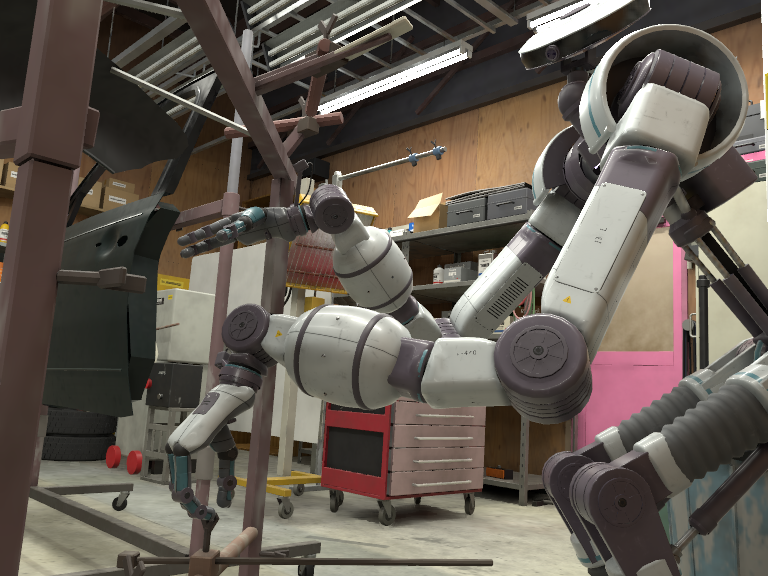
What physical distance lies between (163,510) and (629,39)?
9.498ft

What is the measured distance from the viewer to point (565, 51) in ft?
3.94

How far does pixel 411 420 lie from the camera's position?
3.16m

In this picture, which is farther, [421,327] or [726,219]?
[726,219]

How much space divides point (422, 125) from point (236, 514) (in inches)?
151.23

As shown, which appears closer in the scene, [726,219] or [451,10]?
[726,219]

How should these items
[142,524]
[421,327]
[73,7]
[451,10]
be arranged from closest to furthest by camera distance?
[73,7] → [421,327] → [142,524] → [451,10]

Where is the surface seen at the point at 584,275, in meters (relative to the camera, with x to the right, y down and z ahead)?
(0.259, -0.016, 0.873)

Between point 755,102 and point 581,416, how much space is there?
2.17 m

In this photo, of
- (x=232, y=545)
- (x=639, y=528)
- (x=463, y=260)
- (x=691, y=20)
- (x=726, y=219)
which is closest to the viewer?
(x=639, y=528)

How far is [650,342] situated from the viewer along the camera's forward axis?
4193 mm

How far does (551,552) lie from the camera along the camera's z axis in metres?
2.75

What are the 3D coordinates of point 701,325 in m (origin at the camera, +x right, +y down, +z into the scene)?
(1.318, 0.156, 2.806)

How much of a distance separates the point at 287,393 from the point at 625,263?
9.665 ft

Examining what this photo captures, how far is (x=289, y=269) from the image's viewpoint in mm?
3560

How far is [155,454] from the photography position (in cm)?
399.3

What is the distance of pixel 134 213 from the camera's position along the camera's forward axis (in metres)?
2.11

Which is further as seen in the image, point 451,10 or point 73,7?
point 451,10

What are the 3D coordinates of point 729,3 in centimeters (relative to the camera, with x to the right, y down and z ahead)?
(210.5, -173.3, 411.6)

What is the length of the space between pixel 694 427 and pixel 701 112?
46.8cm

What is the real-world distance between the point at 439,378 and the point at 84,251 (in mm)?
1805

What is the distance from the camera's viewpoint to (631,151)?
3.084 feet

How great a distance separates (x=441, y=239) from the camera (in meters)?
4.94
